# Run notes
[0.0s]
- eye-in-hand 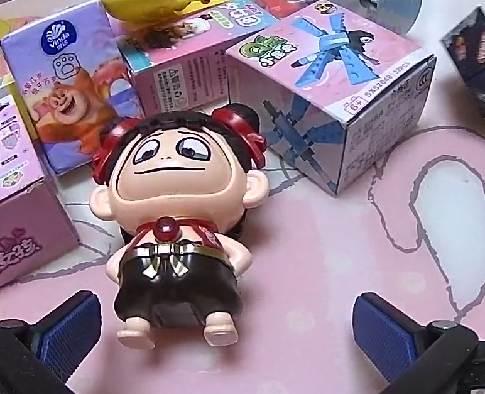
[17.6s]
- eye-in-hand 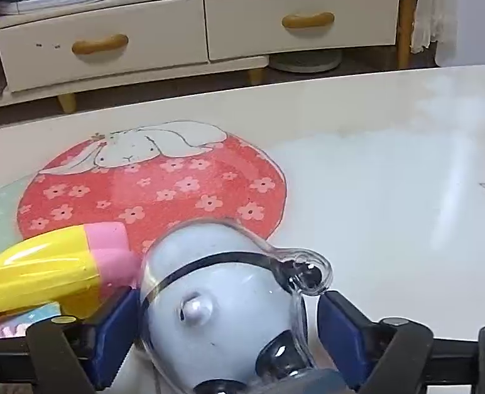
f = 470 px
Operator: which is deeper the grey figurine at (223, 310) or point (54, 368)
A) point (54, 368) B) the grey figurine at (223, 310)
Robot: B
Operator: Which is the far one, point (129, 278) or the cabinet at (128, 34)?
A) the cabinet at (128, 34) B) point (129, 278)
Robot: A
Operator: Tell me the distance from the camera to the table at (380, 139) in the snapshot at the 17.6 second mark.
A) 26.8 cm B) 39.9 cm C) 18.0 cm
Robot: A
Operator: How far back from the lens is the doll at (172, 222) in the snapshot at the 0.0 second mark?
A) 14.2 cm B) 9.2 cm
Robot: A
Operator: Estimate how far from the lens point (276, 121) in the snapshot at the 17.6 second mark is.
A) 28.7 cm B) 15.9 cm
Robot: A
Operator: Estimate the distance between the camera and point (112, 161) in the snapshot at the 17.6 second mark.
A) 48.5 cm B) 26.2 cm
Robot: B
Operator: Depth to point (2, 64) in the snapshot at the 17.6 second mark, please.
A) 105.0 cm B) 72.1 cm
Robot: A
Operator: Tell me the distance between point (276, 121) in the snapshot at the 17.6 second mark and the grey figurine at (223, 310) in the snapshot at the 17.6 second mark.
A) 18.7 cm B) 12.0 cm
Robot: A
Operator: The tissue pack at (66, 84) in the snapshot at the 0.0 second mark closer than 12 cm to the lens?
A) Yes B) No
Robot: B
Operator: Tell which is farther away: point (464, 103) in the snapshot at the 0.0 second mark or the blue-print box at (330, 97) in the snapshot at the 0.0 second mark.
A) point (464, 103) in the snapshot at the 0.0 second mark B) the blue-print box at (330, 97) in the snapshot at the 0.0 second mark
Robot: A
